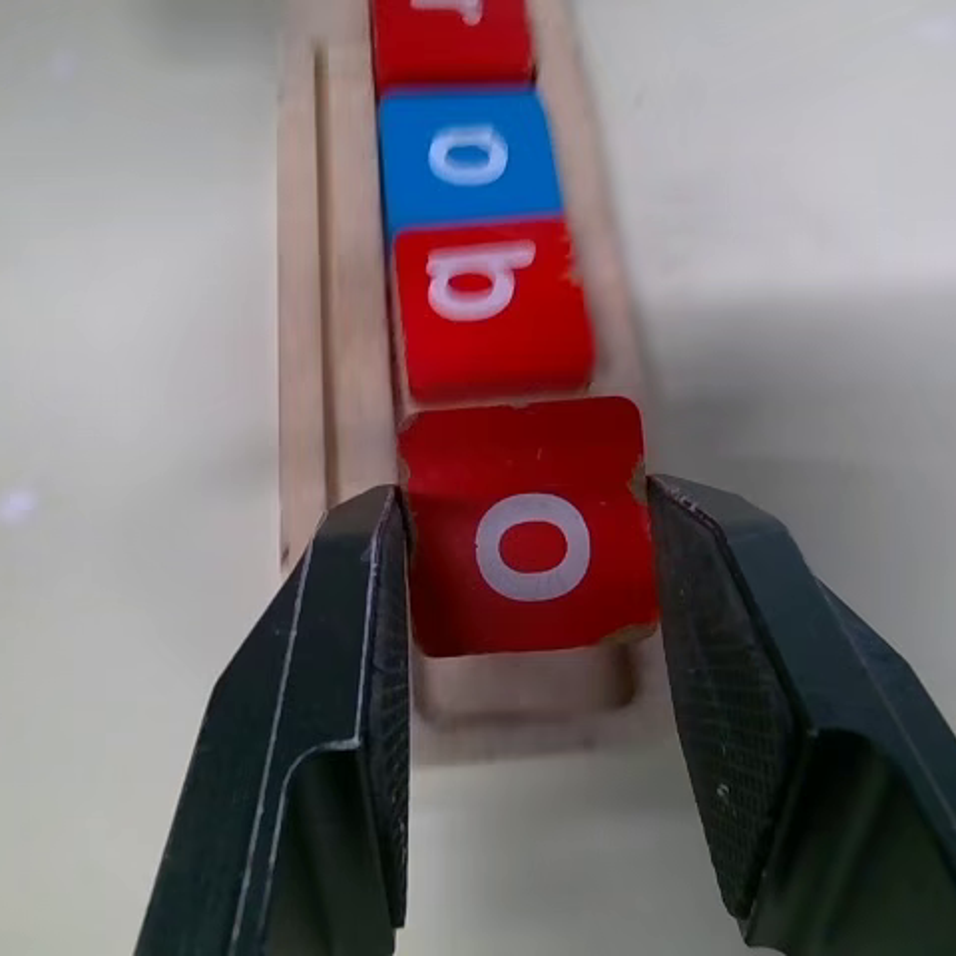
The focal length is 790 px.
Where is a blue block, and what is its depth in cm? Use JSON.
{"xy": [467, 154], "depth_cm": 14.1}
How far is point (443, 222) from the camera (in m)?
0.14
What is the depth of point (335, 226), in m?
0.14
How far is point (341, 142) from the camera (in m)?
0.15
